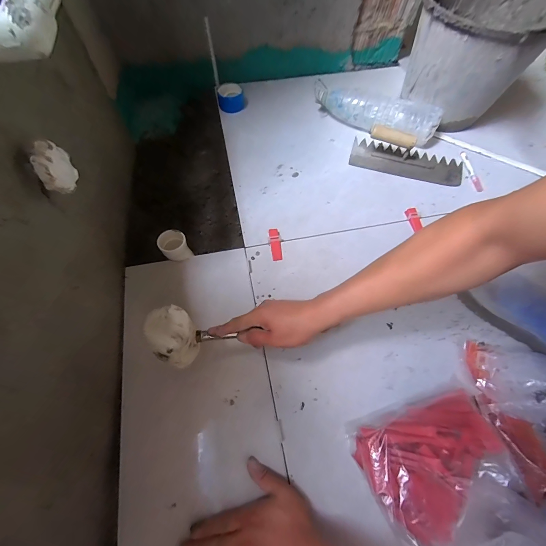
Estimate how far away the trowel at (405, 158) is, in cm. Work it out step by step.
Edge pixels: (352, 147), (462, 173)
Actual span: about 28.4 cm
Span in the image = sqrt((462 - 352)^2 + (173 - 147)^2) = 113 px
Focal length: about 270 px
Depth = focal length * actual span / span in the image = 270 * 28.4 / 113 = 67.9 cm
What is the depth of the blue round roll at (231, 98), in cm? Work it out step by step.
Edge pixels: (231, 82), (231, 113)
Actual span: about 8.8 cm
Span in the image = 113 - 82 = 31 px
Depth = focal length * actual span / span in the image = 270 * 8.8 / 31 = 76.6 cm
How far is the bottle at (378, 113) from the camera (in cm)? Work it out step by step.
Edge pixels: (314, 94), (440, 123)
Actual span: about 34.8 cm
Span in the image = sqrt((440 - 314)^2 + (123 - 94)^2) = 129 px
Depth = focal length * actual span / span in the image = 270 * 34.8 / 129 = 72.8 cm
